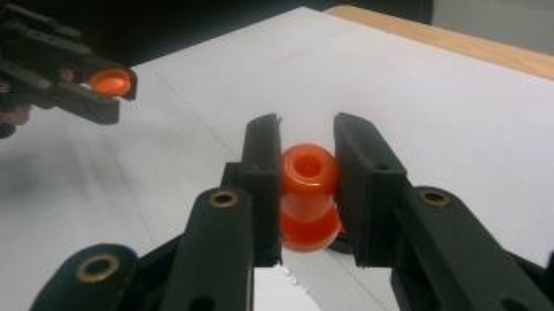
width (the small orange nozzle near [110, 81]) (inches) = 1.0
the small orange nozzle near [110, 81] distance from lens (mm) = 244
